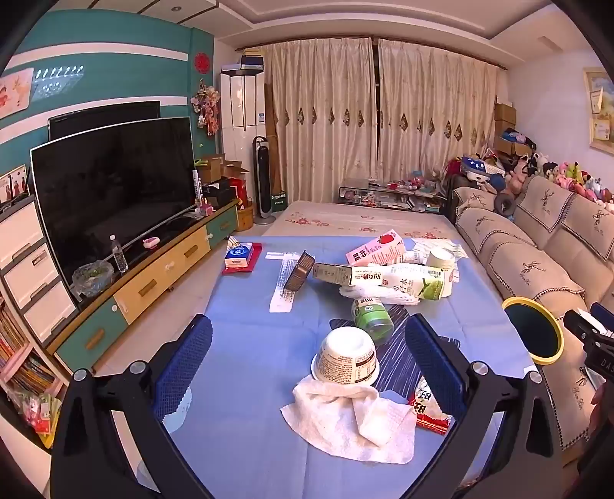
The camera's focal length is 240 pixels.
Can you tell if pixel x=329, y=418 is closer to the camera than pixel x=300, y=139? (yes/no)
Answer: yes
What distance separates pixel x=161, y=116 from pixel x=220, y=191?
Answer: 0.94 metres
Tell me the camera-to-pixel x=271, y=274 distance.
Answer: 0.50 metres
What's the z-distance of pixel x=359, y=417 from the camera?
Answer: 0.22 metres
